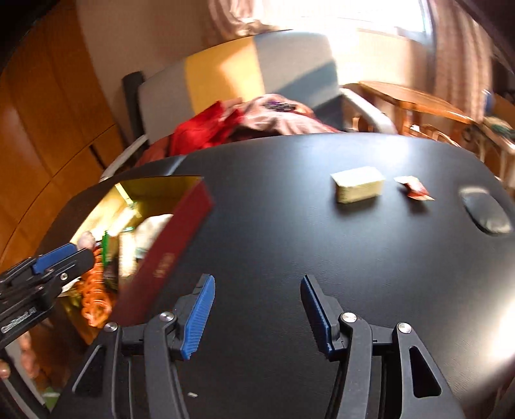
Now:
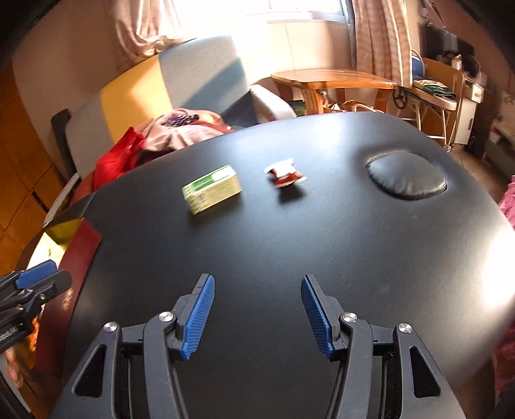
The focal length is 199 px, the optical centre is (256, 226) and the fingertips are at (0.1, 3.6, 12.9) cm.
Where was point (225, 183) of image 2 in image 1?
[375, 184]
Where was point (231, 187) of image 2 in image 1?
[375, 189]
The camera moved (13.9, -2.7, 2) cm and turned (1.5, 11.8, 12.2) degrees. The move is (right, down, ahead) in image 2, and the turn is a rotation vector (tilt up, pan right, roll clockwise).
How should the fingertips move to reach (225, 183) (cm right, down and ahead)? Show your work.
In image 1: (375, 184)
Lens distortion: too large to triangulate
Depth ≈ 25.2 cm
Right of the camera ≈ -4.1 cm
Down from the camera ≈ -5.5 cm
Offset = (right, down, depth) - fingertips = (-4.1, -5.5, 25.2) - (0.1, 3.6, 12.9) = (-4.2, -9.1, 12.3) cm
Between the fingers? no
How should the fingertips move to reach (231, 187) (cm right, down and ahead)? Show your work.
In image 1: (375, 189)
Lens distortion: too large to triangulate
Depth ≈ 26.0 cm
Right of the camera = (x - centre x) × depth / focal length = (231 - 256) × 26.0 / 199 = -3.3 cm
Down from the camera = (y - centre y) × depth / focal length = (187 - 226) × 26.0 / 199 = -5.1 cm
Offset = (right, down, depth) - fingertips = (-3.3, -5.1, 26.0) - (0.1, 3.6, 12.9) = (-3.4, -8.7, 13.1) cm
Between the fingers? no
